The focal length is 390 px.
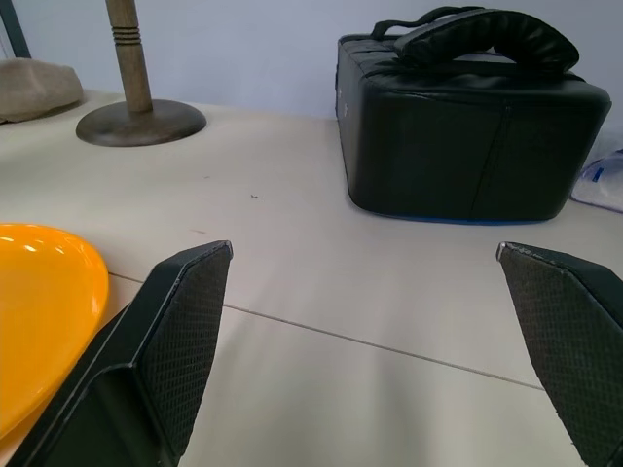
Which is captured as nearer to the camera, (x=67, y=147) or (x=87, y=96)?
(x=67, y=147)

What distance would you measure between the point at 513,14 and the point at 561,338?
0.308 meters

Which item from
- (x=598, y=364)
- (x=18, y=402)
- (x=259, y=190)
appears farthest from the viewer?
(x=259, y=190)

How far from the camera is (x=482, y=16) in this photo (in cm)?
29.5

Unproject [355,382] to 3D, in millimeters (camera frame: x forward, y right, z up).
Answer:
(198, 26, -77)

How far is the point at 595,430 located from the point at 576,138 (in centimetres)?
29.7

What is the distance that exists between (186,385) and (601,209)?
0.440 m

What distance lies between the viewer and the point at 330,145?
1.588 ft

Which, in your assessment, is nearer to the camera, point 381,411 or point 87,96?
point 381,411

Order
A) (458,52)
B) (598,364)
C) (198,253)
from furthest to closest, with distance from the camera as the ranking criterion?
(458,52) > (198,253) > (598,364)

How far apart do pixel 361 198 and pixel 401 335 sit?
0.143m

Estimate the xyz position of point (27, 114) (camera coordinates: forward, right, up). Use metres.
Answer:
(0.522, -0.383, 0.164)

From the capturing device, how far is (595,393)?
0.219 feet

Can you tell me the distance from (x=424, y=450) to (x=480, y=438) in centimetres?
2.7

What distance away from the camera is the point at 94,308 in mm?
217

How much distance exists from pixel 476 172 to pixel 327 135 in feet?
0.812

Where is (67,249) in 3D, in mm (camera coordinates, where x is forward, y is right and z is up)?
(254, -159, -11)

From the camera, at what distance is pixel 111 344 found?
0.195 feet

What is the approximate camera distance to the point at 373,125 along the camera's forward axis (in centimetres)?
29.8

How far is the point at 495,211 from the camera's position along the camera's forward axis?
0.334 m

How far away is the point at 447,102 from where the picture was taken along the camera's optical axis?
280 mm

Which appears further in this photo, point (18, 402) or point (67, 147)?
point (67, 147)

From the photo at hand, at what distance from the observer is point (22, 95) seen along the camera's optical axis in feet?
1.639
